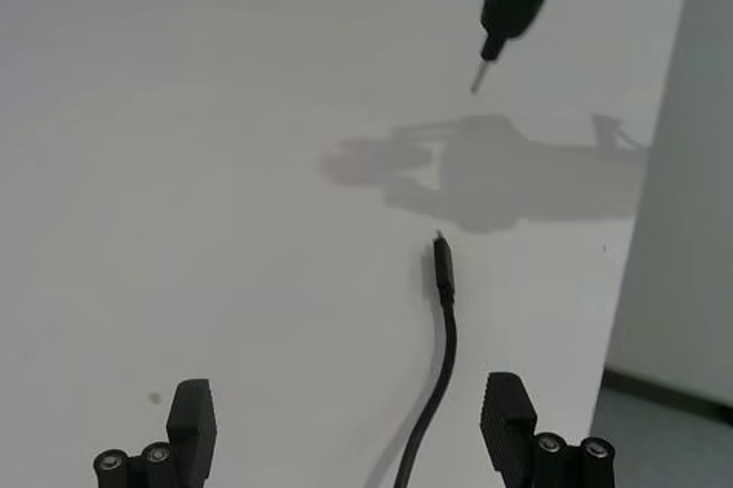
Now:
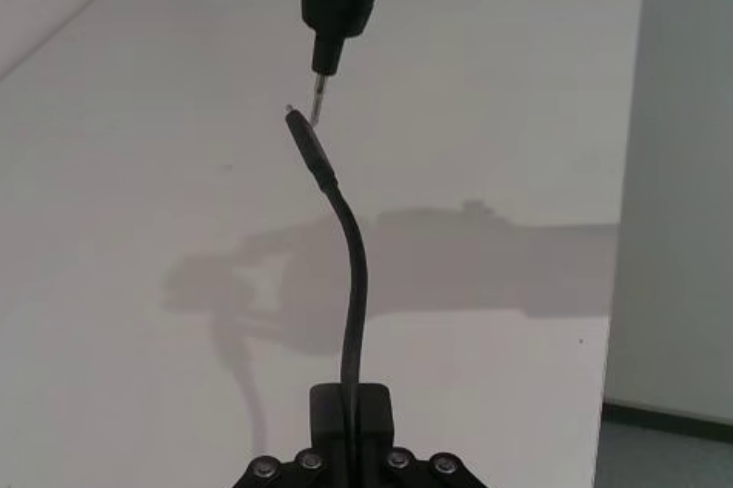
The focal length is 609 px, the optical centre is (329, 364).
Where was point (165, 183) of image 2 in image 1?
[207, 80]
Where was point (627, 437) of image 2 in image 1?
[601, 400]
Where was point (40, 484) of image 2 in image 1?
[85, 340]
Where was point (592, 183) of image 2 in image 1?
[623, 123]
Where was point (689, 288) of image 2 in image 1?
[682, 260]
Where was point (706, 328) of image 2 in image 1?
[692, 301]
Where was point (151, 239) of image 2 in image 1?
[193, 131]
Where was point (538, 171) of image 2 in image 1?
[574, 106]
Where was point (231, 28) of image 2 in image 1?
out of view
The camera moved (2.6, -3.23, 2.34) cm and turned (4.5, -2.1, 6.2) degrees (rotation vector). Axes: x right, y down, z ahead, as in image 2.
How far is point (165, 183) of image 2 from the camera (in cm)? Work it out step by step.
Match in image 1: (207, 80)
Lens distortion: small
Without the rotation = (207, 80) rotated by (-4.5, 2.1, -6.2) degrees = (207, 151)
Parallax in x = 207 - 165 = 42 px
Pixels from centre = 207 - 329 = -122 px
Depth = (focal length * move right - pixels from centre * move ahead) / parallax = (609 * 2.6 - (-122) * 2.34) / 42 = (1583.4 - (-285.48)) / 42 = 1868.88 / 42 = 44.5 cm
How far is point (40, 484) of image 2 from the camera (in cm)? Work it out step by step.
Match in image 1: (85, 340)
Lens distortion: small
Without the rotation = (85, 340) rotated by (-4.5, 2.1, -6.2) degrees = (112, 413)
Parallax in x = 112 - 40 = 72 px
Pixels from centre = 112 - 329 = -217 px
Depth = (focal length * move right - pixels from centre * move ahead) / parallax = (609 * 2.6 - (-217) * 2.34) / 72 = (1583.4 - (-507.78)) / 72 = 2091.18 / 72 = 29.0 cm
